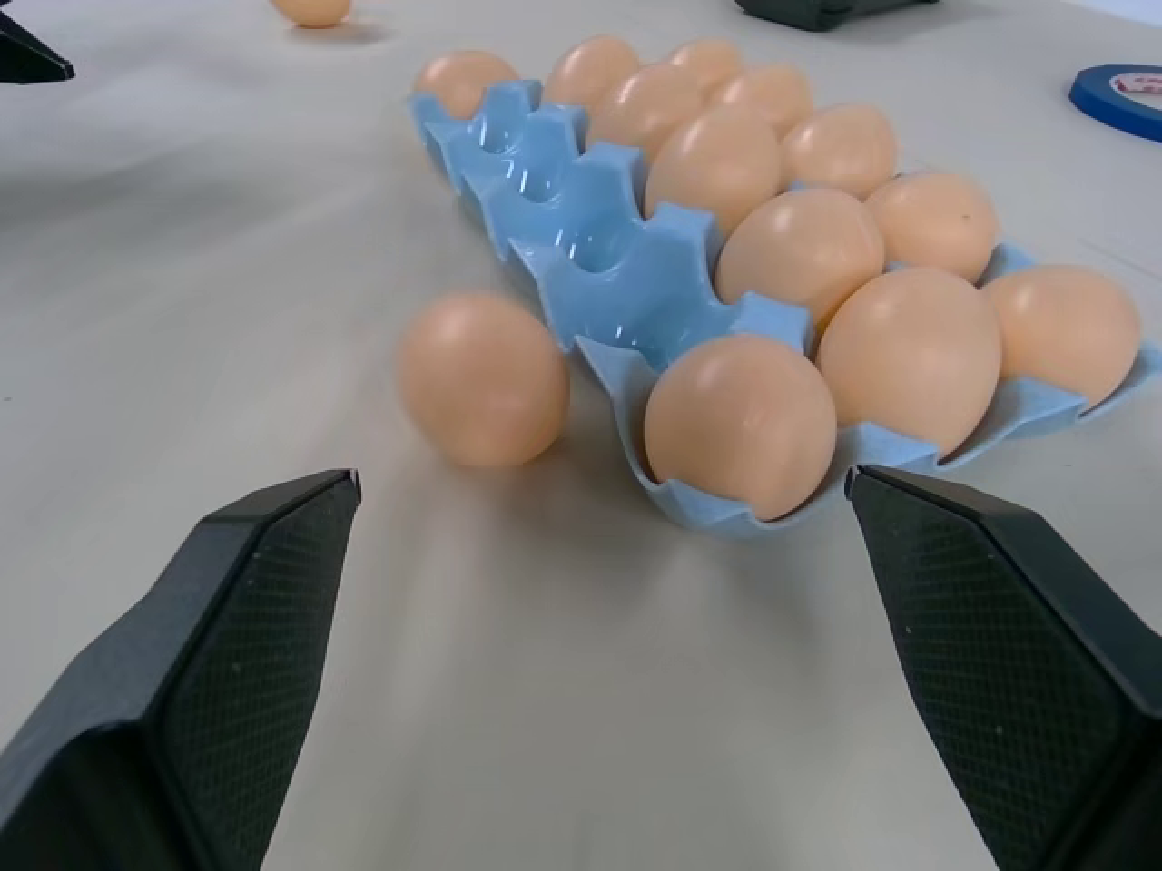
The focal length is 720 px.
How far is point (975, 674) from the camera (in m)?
0.073
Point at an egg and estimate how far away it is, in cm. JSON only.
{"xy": [482, 376], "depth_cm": 16.3}
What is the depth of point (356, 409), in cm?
20.1
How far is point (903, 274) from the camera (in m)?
0.182
